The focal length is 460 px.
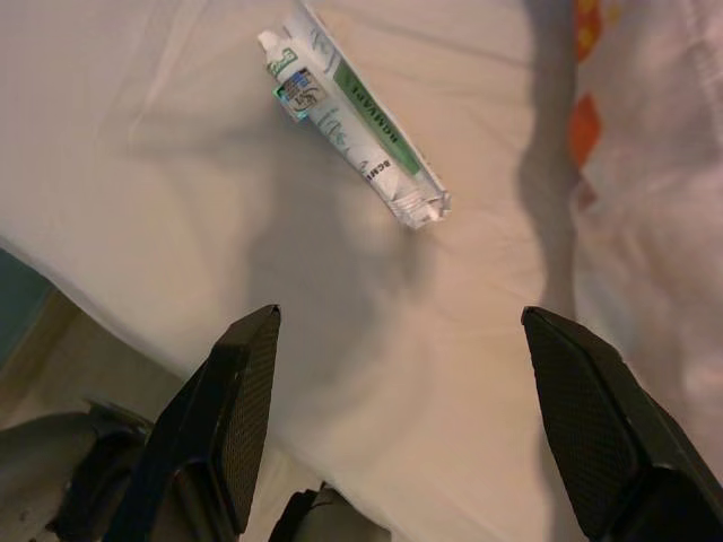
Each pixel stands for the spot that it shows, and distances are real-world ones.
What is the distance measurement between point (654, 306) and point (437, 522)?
0.115m

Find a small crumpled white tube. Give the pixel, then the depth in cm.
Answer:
[351, 114], 22.4 cm

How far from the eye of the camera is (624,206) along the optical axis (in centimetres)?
16.5

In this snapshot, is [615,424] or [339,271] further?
[339,271]

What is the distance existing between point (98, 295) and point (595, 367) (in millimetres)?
224

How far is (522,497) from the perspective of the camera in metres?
0.176

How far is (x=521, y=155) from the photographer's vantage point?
0.210 metres

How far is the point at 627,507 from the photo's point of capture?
70mm

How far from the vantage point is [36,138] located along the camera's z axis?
0.244 metres

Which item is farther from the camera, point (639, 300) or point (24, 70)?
point (24, 70)

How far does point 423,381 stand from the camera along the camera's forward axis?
0.193 m

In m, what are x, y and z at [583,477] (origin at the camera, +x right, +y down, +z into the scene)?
(0.040, 0.038, 0.081)

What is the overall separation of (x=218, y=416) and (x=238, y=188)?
168 mm

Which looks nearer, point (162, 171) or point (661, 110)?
point (661, 110)

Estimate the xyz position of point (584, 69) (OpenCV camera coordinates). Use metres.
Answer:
(0.098, -0.086, 0.198)

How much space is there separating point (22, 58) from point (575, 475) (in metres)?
0.330

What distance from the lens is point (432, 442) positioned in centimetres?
18.6

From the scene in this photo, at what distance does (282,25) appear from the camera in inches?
9.50
